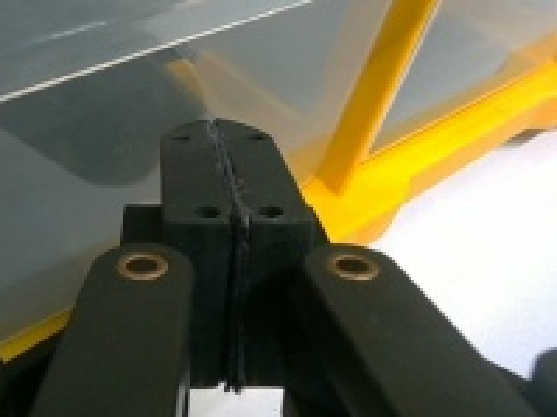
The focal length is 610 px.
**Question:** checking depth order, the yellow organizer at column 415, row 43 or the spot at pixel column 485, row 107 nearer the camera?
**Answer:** the yellow organizer at column 415, row 43

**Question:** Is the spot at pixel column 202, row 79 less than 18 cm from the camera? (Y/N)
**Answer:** Y

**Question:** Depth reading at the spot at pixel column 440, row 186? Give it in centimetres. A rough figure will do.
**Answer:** 21 cm

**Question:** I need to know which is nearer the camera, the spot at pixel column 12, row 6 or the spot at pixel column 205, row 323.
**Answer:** the spot at pixel column 12, row 6

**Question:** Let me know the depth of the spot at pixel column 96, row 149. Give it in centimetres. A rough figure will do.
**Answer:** 9 cm

